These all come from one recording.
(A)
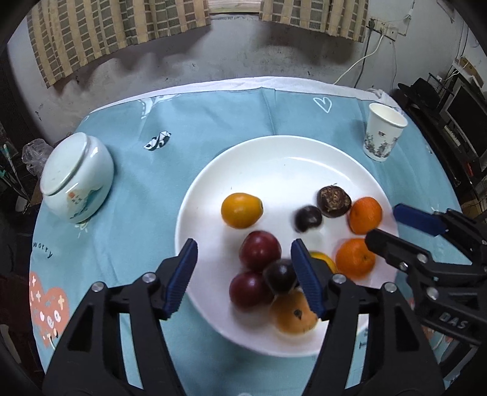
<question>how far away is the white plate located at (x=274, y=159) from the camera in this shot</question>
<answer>roughly 9.3 inches</answer>
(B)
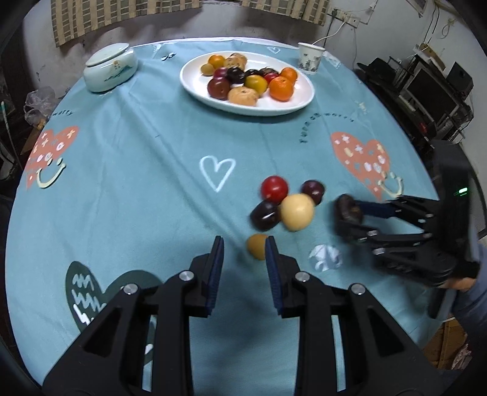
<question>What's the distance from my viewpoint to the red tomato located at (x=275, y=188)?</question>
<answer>roughly 7.7 inches</answer>
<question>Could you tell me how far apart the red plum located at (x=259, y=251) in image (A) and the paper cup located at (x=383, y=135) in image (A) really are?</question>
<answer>roughly 9.9 inches</answer>
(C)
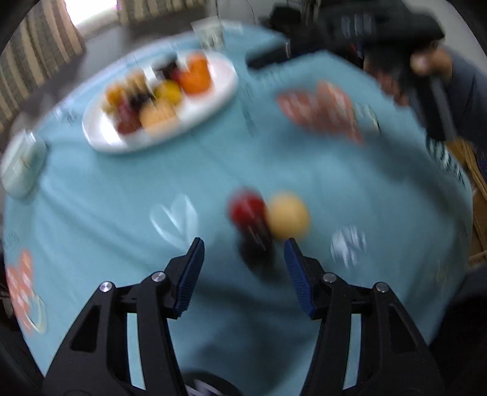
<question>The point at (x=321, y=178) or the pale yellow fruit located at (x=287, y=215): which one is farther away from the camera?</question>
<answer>the point at (x=321, y=178)</answer>
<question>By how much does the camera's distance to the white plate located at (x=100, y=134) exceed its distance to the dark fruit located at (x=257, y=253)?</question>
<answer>roughly 2.5 inches</answer>
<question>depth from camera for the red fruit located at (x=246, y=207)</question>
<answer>roughly 5.7 inches</answer>
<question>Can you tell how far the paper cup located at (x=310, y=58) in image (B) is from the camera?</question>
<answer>roughly 14.2 inches</answer>
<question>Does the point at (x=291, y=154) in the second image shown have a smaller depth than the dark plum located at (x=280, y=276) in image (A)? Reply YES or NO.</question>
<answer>NO</answer>
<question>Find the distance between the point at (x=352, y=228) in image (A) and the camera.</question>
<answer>roughly 7.4 inches</answer>
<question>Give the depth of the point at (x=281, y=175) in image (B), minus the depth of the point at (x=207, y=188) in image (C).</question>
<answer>2.2 inches</answer>
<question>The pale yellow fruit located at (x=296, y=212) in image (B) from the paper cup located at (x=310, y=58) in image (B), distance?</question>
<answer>roughly 16.5 inches</answer>
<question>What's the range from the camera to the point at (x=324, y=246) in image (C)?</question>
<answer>roughly 6.0 inches</answer>
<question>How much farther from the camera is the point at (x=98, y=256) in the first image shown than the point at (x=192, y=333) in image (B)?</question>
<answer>1.7 inches</answer>
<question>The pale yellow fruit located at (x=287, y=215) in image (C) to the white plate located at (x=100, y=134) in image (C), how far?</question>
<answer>roughly 10.3 inches</answer>
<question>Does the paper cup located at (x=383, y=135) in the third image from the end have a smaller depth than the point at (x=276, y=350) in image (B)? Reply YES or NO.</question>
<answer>NO</answer>
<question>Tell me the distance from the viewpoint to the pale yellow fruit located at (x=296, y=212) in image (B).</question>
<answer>roughly 7.1 inches</answer>
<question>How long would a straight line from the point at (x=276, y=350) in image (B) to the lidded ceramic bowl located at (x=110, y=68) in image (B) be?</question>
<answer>roughly 20.2 inches</answer>
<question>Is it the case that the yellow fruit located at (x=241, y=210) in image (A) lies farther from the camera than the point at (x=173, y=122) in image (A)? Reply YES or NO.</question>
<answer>NO</answer>
